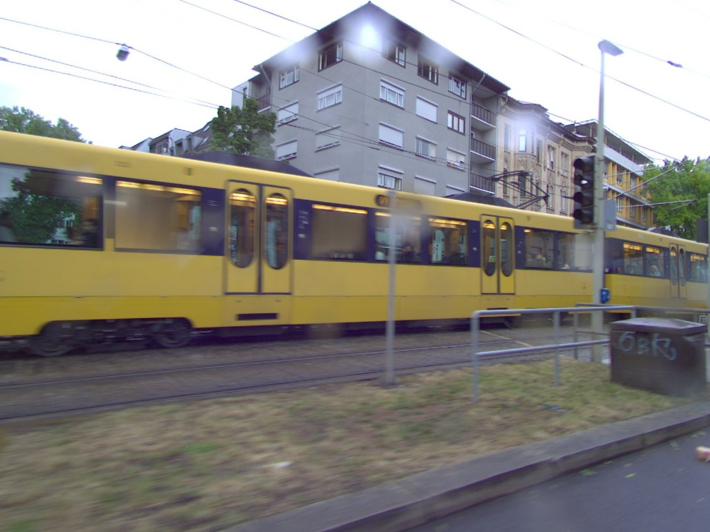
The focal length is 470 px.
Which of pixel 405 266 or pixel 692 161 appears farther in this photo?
pixel 692 161

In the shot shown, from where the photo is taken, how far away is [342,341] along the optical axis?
388 inches

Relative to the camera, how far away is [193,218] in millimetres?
10702

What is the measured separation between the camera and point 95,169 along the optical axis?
743 cm

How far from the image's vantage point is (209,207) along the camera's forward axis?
8.57 metres

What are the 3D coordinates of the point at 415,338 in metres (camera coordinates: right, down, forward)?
(1.44, 1.66, 11.49)

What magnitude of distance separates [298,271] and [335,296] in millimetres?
1065

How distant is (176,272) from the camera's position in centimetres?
819

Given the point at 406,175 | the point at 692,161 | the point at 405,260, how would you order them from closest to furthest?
1. the point at 405,260
2. the point at 406,175
3. the point at 692,161

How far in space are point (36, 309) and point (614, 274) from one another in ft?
57.0

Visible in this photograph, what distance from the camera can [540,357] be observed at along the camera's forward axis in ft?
25.5

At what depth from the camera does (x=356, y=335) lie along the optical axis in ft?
34.6

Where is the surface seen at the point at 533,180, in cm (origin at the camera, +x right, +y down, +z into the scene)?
(1681, -783, 4631)

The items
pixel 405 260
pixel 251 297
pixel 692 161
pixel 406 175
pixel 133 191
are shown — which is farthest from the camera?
pixel 692 161

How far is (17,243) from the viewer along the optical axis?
6753 mm

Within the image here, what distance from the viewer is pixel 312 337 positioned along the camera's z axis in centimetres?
999

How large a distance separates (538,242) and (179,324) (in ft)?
45.2

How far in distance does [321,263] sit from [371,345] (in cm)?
223

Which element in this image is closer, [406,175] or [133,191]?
[133,191]

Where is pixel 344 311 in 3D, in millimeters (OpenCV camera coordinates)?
(-250, 953, 10393)

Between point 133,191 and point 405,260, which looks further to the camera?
point 405,260

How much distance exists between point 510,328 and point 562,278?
11.8 ft

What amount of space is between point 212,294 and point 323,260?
2.54 meters
